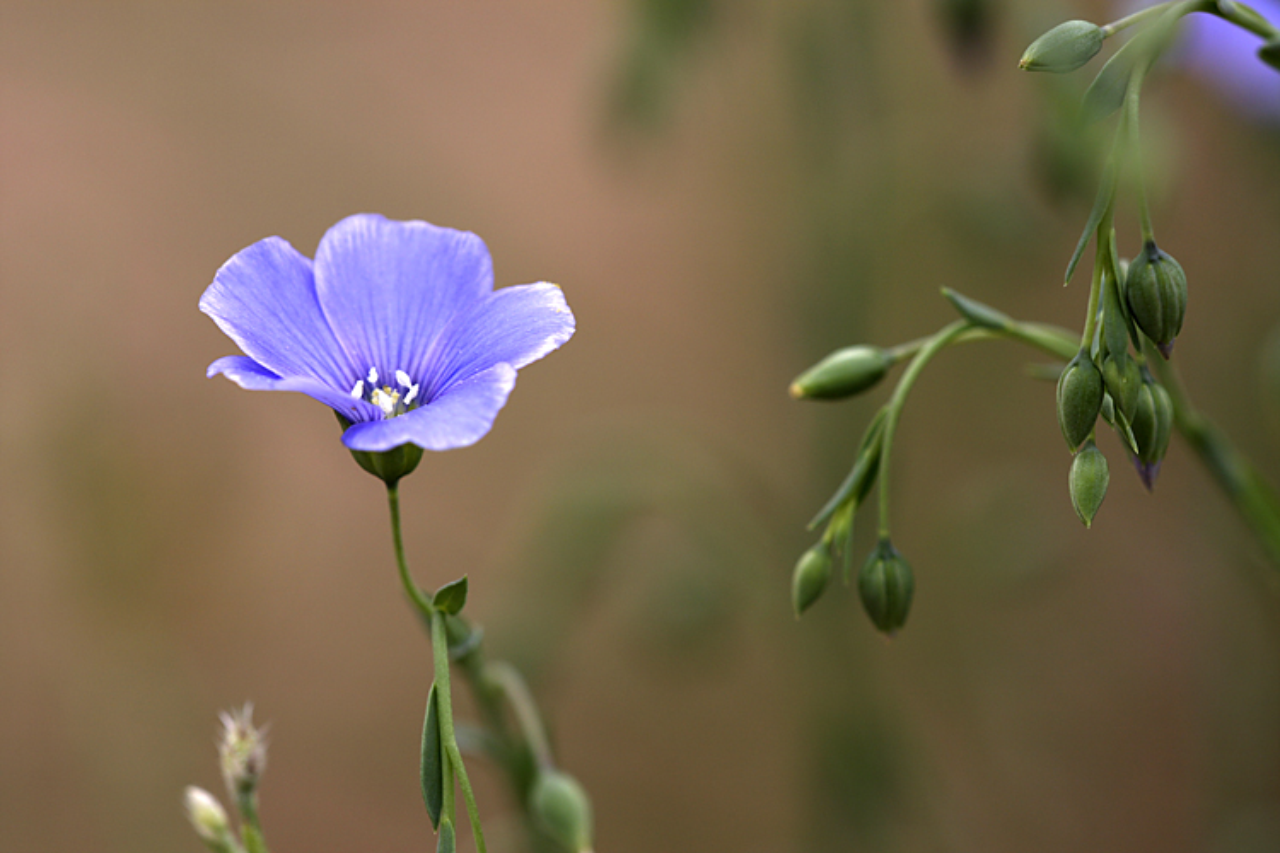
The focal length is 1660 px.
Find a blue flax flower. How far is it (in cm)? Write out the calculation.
Position in the image: (384, 330)
Endpoints: (200, 306), (565, 340)
Span in pixels = √((565 − 200)² + (340 − 306)²) = 367 px
Physical span ≈ 2.6 cm
Distance from the camera = focal length × physical span / span in pixels = 1660 × 2.6 / 367 = 11.8 cm
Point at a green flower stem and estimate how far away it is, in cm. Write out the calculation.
Position in the image: (901, 400)
Endpoints: (881, 538), (954, 321)
Span in pixels = √((954 − 881)² + (538 − 321)²) = 229 px
Physical span ≈ 1.5 cm
Distance from the camera = focal length × physical span / span in pixels = 1660 × 1.5 / 229 = 10.9 cm
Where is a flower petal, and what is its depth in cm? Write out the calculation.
Position in the image: (396, 285)
Endpoints: (323, 307), (490, 260)
Span in pixels = √((490 − 323)² + (307 − 260)²) = 173 px
Physical span ≈ 1.2 cm
Distance from the camera = focal length × physical span / span in pixels = 1660 × 1.2 / 173 = 11.5 cm
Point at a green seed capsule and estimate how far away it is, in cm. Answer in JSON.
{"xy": [1156, 295], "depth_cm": 10.1}
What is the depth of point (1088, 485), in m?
0.10
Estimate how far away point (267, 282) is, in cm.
11.3
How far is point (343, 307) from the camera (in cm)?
11.8
